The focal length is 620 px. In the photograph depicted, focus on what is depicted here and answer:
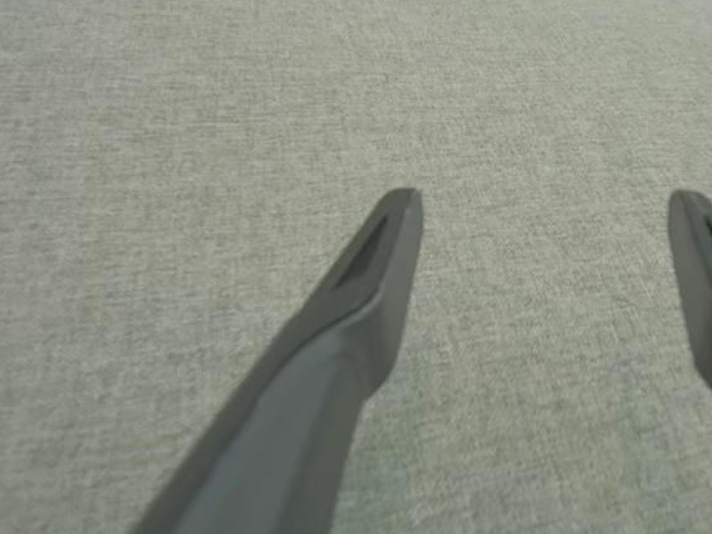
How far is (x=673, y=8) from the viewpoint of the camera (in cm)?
25.5

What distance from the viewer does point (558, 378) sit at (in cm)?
12.8

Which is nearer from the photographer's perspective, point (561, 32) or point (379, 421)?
point (379, 421)

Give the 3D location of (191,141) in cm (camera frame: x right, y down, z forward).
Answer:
(-4.1, -3.3, 17.1)

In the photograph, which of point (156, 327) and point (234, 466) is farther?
point (156, 327)

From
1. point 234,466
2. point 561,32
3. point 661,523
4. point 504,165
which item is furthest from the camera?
point 561,32

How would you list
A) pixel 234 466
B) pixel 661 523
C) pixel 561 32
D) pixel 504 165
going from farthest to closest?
pixel 561 32, pixel 504 165, pixel 661 523, pixel 234 466

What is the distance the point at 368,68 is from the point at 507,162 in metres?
0.059

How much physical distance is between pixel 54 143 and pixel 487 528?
0.442ft

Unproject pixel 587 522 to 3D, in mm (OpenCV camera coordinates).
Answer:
(42, 47, 112)

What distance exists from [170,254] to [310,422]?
0.083m

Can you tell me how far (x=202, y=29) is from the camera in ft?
0.680

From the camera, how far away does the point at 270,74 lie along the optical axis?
0.192 meters

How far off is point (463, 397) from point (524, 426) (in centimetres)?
1.3

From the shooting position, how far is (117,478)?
120mm

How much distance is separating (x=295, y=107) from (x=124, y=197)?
0.168 ft

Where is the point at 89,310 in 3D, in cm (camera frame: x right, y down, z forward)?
(-5.0, 0.8, 13.9)

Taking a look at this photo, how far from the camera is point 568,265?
145 millimetres

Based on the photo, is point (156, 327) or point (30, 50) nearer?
point (156, 327)

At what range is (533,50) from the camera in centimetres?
20.9

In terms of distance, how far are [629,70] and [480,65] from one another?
5.9cm

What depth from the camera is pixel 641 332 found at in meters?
0.134

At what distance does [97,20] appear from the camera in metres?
0.208
